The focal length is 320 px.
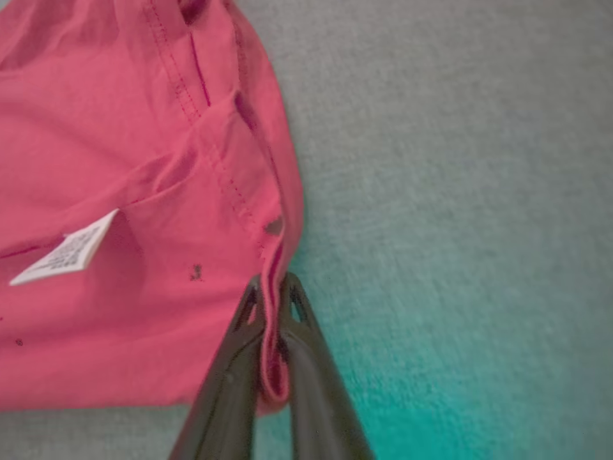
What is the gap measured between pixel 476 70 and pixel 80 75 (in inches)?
6.93

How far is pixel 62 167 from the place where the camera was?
13.2cm

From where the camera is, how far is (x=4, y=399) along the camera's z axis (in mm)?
103

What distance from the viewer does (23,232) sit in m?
0.122

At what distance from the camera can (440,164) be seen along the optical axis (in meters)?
0.118

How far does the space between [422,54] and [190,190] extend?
0.106 m

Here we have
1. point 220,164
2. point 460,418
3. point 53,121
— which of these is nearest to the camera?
point 460,418

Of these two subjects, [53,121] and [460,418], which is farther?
[53,121]

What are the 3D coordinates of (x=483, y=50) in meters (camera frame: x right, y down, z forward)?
(0.068, -0.069, 0.133)

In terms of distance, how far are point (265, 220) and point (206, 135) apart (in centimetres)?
4.1

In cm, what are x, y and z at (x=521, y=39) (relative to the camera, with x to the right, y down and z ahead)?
(8.2, -7.3, 13.2)

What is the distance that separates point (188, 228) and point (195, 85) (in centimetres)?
6.1

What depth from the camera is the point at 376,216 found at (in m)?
0.114

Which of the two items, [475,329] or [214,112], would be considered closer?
[475,329]

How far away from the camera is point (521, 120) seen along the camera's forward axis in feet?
0.395

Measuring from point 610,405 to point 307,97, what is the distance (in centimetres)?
14.2

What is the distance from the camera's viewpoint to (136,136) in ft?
0.426

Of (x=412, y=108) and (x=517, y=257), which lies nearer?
(x=517, y=257)

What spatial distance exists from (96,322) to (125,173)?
2.41 inches

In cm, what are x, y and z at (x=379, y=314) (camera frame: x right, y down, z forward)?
(2.4, 2.8, 10.4)

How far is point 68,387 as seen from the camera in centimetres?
10.3

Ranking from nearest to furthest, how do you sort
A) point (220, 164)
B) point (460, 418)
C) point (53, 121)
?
point (460, 418) < point (220, 164) < point (53, 121)

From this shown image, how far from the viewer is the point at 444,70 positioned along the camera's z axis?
0.131m
